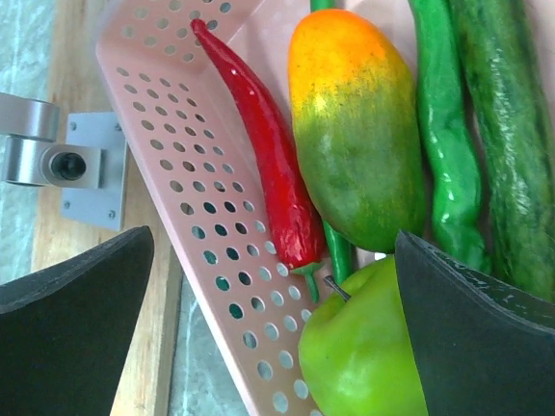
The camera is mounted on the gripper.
> Does hugging the left side of the frame give less or more clearance from the cucumber than hugging the right side?
More.
> In the camera image, is it false that the orange-and-green mango isn't on the red chili at (268, 149)'s right?
Yes.
> With x counting up from the image's left edge, would assigning the cucumber's x to the red chili at (268, 149) by mistake give an x that is too small or too large?
Too large.
> If the gripper traveled in a straight line from the camera to each object, which trip would be longer, the red chili at (268, 149) or the lime-green apple?
The red chili.
> If this photo were rotated 180 degrees, would the orange-and-green mango end up to the left or right of the long green pepper at (446, 141)?
Right.
> Looking at a transparency of this image from its reverse side, is the pink basket at (172, 130) to the right or left?
Right.
